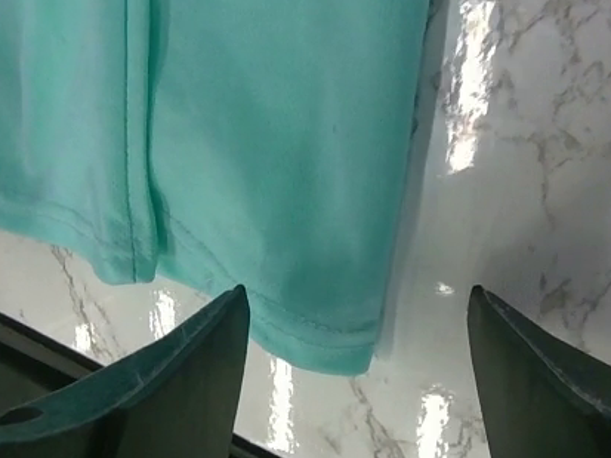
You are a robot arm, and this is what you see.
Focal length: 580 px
To set a cup down right next to the soft mint-teal cloth t-shirt @ (182, 45), which side of the image should it go on, left or right?
A: left
B: right
A: left
With 12 o'clock as straight ahead, which is closer to the direction of the soft mint-teal cloth t-shirt @ (182, 45) for a viewer at the camera looking where it looks: 3 o'clock or 9 o'clock?
A: 3 o'clock
B: 9 o'clock
B: 9 o'clock
